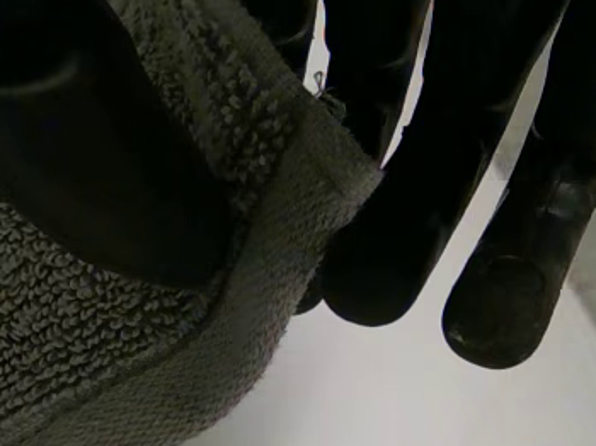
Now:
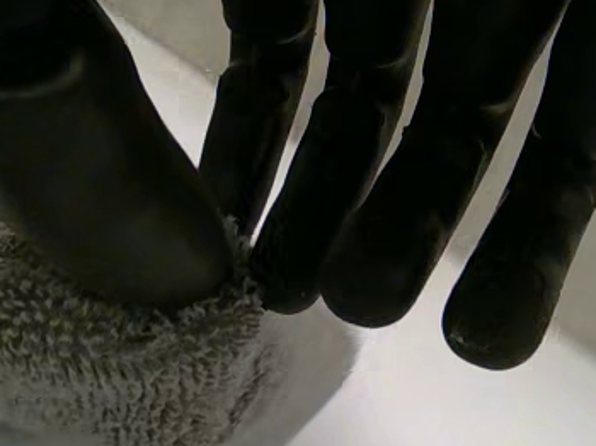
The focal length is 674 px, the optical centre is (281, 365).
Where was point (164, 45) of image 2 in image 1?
out of view
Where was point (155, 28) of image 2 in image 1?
out of view
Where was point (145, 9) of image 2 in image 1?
out of view
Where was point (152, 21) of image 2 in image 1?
out of view
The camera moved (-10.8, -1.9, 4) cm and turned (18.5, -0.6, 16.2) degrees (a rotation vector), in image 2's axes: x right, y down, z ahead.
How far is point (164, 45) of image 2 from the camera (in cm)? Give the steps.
Same point in image 1: out of view, so can't triangulate
Estimated depth ≈ 72.1 cm
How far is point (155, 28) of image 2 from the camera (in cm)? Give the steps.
Same point in image 1: out of view, so can't triangulate
Estimated depth ≈ 72.2 cm
